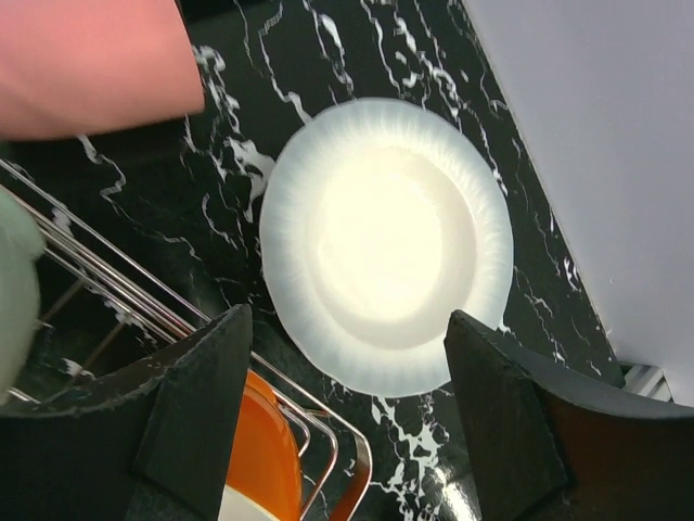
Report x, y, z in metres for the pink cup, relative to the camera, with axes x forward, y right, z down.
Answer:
[0.201, -0.124, -0.098]
